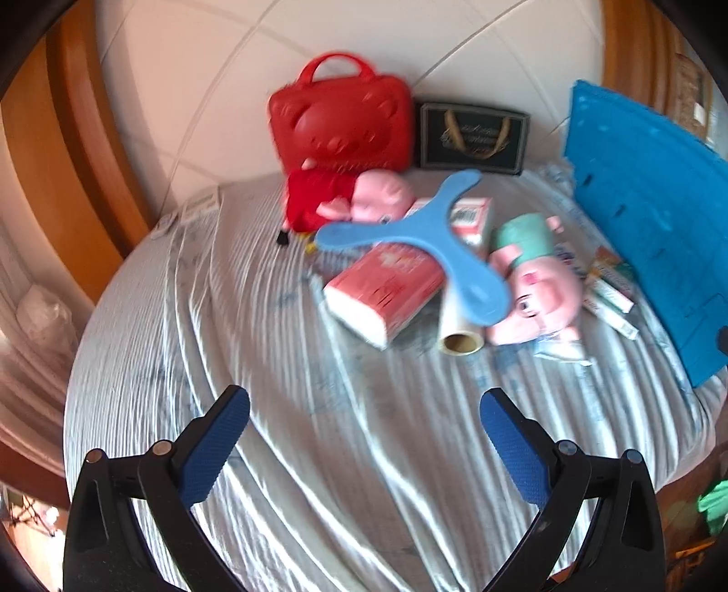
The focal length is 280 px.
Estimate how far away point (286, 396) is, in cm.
27.9
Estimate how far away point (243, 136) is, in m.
0.51
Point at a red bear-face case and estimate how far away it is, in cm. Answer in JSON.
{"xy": [341, 119], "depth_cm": 44.0}
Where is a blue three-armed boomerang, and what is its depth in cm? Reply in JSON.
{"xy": [423, 237], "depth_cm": 31.6}
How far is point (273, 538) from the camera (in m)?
0.18
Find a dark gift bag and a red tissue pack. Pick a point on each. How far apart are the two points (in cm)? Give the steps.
Dark gift bag: at (473, 136), depth ≈ 50.5 cm
Red tissue pack: at (386, 292), depth ≈ 28.5 cm
Offset across the image ≈ 42.8 cm
Depth offset = 50.5 - 28.5 = 22.0 cm
Distance = sqrt(offset across the image^2 + depth offset^2) = sqrt(42.8^2 + 22.0^2) = 48.1 cm
